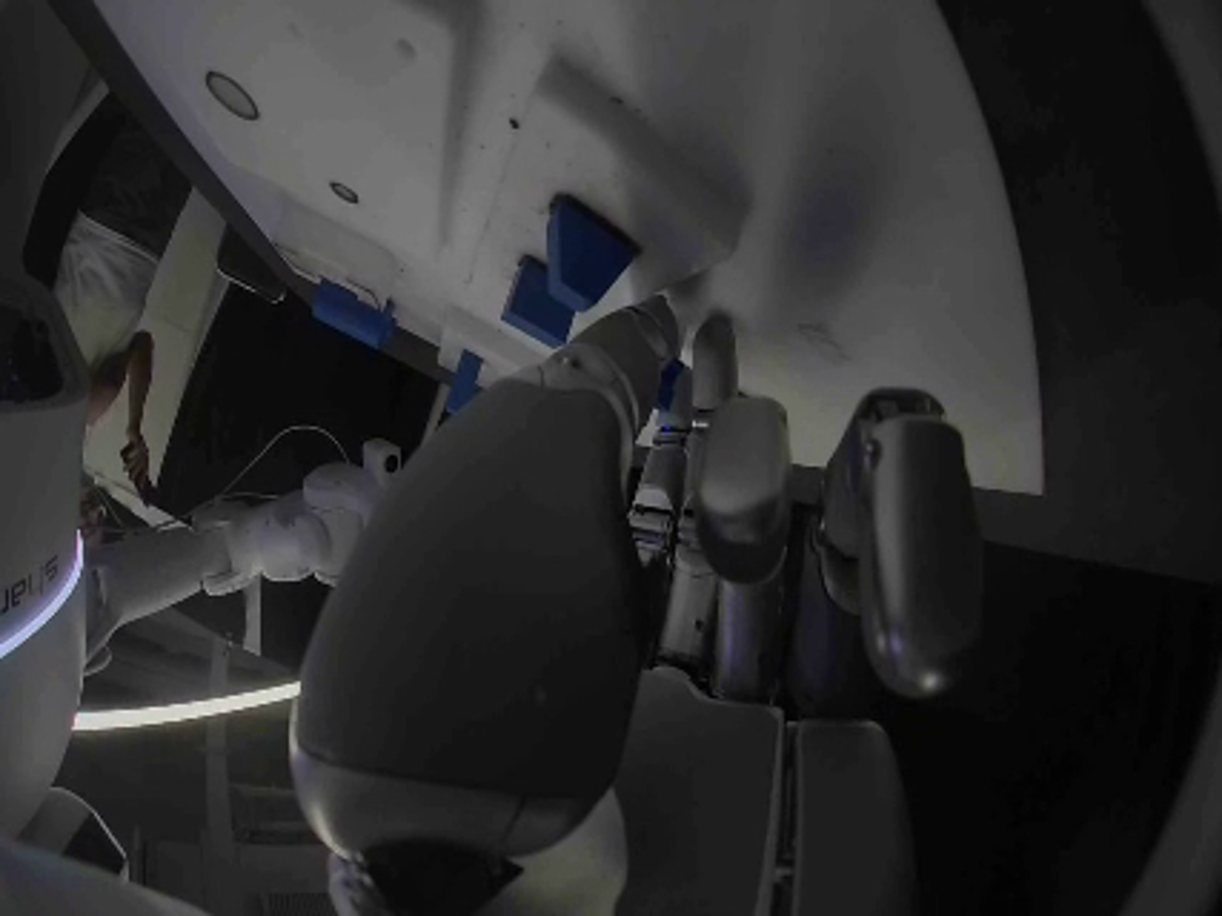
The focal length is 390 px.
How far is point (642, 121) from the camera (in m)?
0.069
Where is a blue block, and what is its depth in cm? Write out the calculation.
Location: (588, 256)
Opposite edges: (550, 286), (601, 221)
Span in the image = sqrt((601 - 550)^2 + (286 - 221)^2) = 83 px
Physical span ≈ 1.8 cm
Distance from the camera = focal length * physical span / span in the image = 390 * 1.8 / 83 = 8.5 cm
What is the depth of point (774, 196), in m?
0.071
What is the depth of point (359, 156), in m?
0.097
